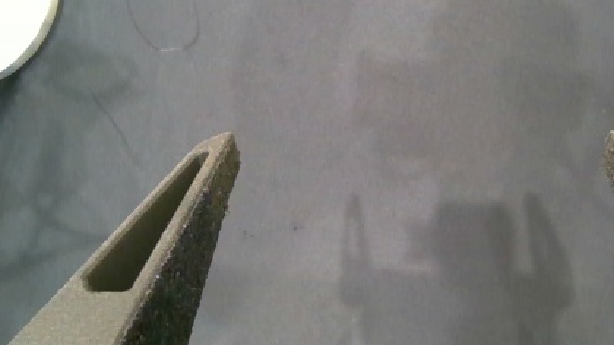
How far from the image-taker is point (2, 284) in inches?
13.64

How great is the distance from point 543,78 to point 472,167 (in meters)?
0.064

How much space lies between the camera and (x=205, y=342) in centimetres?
30.3

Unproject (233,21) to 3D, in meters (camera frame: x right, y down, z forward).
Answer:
(-0.045, -0.096, 0.309)

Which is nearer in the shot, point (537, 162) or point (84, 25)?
point (537, 162)

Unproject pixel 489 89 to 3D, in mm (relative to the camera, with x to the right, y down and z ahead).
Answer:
(105, -48, 261)

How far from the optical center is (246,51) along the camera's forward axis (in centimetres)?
30.5

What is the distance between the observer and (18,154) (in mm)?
349

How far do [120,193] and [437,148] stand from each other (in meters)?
0.204

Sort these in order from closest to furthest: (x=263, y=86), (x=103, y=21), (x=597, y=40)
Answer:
(x=597, y=40), (x=263, y=86), (x=103, y=21)

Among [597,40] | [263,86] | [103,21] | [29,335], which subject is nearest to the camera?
[29,335]

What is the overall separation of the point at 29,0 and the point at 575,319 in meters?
0.395

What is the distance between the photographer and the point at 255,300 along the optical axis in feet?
0.968

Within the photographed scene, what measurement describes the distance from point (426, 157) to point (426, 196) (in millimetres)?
23

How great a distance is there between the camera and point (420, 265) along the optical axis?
0.267 meters

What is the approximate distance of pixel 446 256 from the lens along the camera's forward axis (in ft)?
0.863

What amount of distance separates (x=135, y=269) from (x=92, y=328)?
0.018 metres

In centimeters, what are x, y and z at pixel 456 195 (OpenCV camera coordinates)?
(8.6, 1.3, 26.3)

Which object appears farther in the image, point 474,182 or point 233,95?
point 233,95

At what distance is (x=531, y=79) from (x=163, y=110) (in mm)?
228

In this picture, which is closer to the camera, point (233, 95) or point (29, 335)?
point (29, 335)

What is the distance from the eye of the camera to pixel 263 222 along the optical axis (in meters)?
0.296

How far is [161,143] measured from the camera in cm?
31.8
